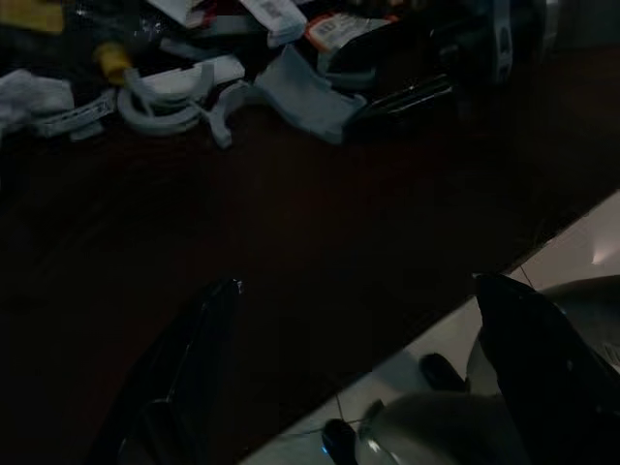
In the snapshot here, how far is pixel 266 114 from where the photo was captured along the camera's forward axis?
31.5 centimetres

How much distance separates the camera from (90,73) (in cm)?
29.5

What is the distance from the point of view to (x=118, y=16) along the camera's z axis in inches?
11.89

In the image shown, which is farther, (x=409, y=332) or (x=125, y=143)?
(x=125, y=143)

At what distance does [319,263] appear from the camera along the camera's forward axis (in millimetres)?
243

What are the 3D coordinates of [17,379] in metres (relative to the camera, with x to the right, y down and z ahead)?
(-0.152, 0.078, 0.197)

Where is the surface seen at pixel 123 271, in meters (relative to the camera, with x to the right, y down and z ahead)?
(-0.116, 0.028, 0.233)

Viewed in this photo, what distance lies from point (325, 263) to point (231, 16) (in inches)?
8.27

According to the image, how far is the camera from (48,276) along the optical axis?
0.748 feet

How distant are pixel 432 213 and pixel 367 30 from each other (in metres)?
0.204

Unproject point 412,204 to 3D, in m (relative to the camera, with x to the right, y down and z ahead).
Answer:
(0.064, -0.014, 0.272)

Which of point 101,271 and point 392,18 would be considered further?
point 392,18

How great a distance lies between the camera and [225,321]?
0.096 metres

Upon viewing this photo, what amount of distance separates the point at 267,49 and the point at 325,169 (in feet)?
0.449

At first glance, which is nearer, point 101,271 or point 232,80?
point 101,271

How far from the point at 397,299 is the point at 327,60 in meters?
0.218

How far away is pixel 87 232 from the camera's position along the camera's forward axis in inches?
9.66

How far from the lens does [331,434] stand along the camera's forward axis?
2.630ft

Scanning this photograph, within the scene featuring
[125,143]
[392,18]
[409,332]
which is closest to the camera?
[409,332]

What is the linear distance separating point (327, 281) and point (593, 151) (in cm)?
24.0

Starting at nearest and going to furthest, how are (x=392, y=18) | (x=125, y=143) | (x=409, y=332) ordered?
(x=409, y=332), (x=125, y=143), (x=392, y=18)

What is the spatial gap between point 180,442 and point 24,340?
0.192 metres

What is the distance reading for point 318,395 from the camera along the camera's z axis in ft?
0.657
